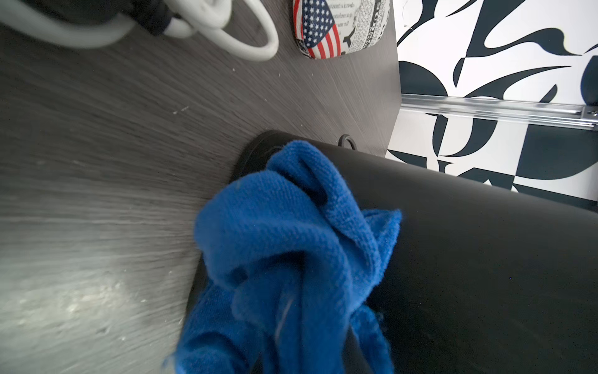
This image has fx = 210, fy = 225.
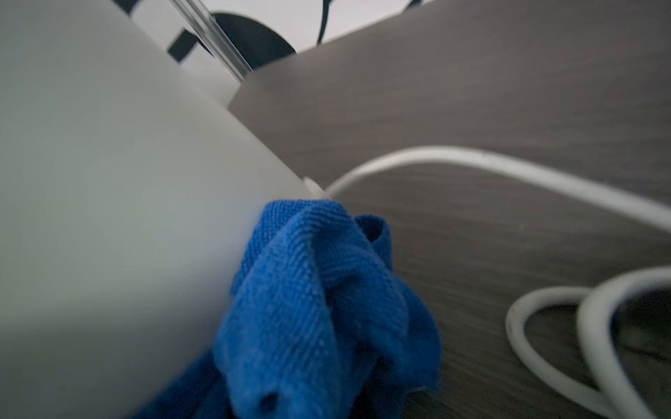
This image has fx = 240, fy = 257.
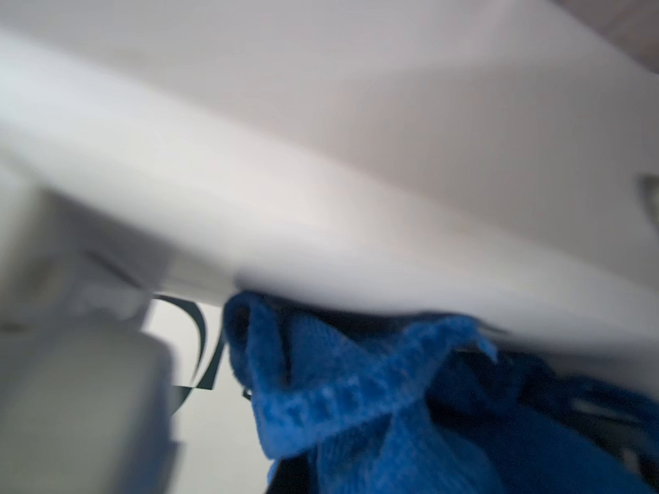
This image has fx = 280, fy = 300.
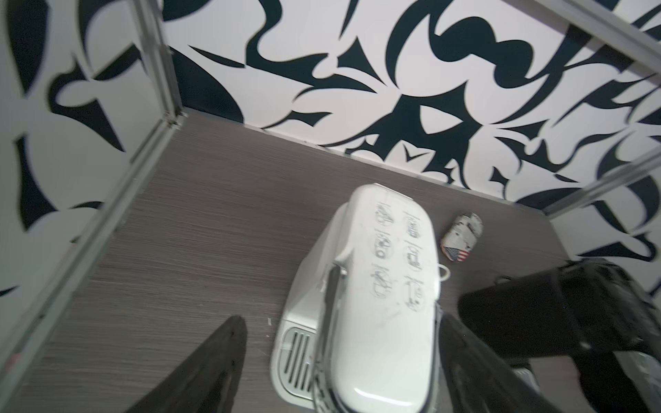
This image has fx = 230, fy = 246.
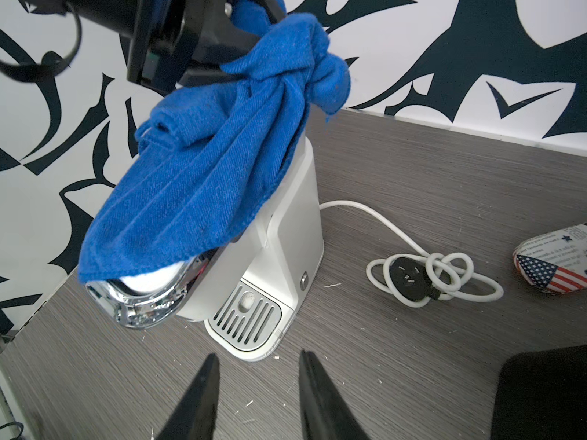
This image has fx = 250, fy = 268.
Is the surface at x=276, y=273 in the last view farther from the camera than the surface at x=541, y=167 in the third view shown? yes
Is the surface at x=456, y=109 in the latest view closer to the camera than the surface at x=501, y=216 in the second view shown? no
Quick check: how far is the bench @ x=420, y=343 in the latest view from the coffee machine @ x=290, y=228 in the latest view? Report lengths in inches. 8.4
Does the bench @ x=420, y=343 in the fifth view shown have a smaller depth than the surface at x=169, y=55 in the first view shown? no
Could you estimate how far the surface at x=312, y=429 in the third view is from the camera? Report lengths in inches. 2.3
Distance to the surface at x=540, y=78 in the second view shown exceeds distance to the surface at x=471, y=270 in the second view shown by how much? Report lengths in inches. 1.1
